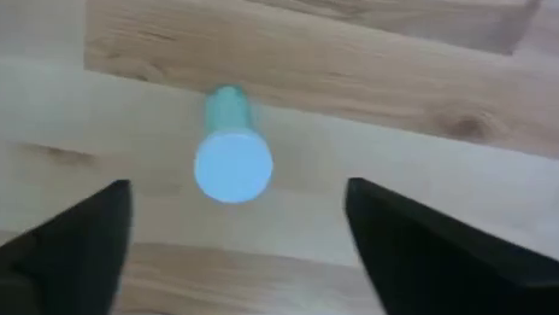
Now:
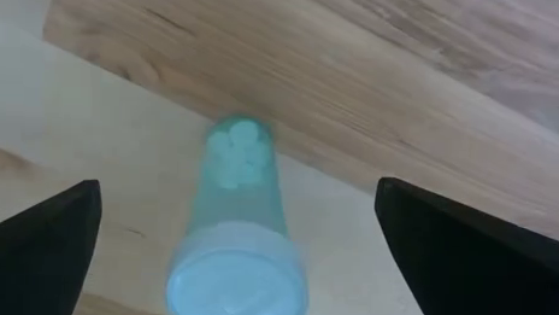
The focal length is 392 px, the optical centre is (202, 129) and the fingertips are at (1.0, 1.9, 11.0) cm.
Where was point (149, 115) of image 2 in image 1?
[163, 100]
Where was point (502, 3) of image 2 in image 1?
out of view
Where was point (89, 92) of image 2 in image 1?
[120, 96]
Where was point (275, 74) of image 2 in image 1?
[235, 51]
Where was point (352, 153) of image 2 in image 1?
[300, 89]
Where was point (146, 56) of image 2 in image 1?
[152, 62]
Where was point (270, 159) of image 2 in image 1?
[247, 108]
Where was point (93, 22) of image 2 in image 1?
[113, 49]
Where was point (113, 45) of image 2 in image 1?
[130, 60]
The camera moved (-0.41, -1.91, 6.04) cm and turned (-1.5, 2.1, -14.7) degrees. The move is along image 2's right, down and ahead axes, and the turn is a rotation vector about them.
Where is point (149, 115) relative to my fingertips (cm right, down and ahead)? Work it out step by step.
Match in image 1: (163, 100)
Lens distortion: small
With the camera's turn undone = (163, 100) rotated by (1.5, -2.1, 14.7) degrees = (158, 79)
Disparity in y = 79 − 115 = -36 px
Pixels from centre = 79 − 129 = -50 px
Depth = (focal length × move down − pixels from centre × move ahead) ÷ disparity = (392 × (-1.91) − (-50) × 6.04) ÷ (-36) = (-748.72 − (-302)) ÷ (-36) = -446.72 ÷ (-36) = 12.4 cm
Right of the camera = (x − centre x) × depth ÷ focal length = (149 − 202) × 12.4 ÷ 392 = -1.7 cm
Down from the camera = (y − centre y) × depth ÷ focal length = (115 − 129) × 12.4 ÷ 392 = -0.4 cm
From the fingertips = (right, down, depth) − fingertips = (-1.7, -0.4, 12.4) − (1.0, 1.9, 11.0) = (-2.7, -2.3, 1.4) cm
Would closing now pinch that exact spot? no
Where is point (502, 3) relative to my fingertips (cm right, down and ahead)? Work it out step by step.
Match in image 1: out of view, so can't triangulate
Depth ≈ 10.0 cm
Right of the camera ≈ 7.8 cm
Down from the camera ≈ -3.3 cm
From the fingertips = (right, down, depth) − fingertips = (7.8, -3.3, 10.0) − (1.0, 1.9, 11.0) = (6.8, -5.2, -1.0) cm
Would closing now pinch that exact spot? no
